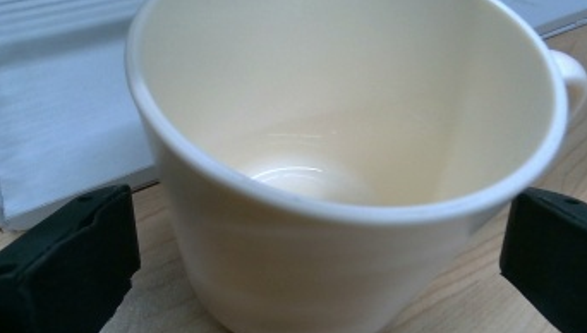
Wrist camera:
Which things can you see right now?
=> I can see a cream mug, two black gripper fingers, a wood-grain surface and a pale ridged object.
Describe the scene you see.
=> A cream mug stands upright on a light wood-grain surface, between two black gripper fingers. Its handle is partly visible on the right. A pale object with ridges lies behind it on the left.
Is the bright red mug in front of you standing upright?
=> The mug is standing upright, but it is cream-colored, not bright red.
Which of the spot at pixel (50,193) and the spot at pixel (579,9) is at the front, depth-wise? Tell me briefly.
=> the spot at pixel (50,193)
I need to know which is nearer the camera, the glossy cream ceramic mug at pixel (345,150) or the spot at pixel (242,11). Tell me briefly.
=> Going with the spot at pixel (242,11).
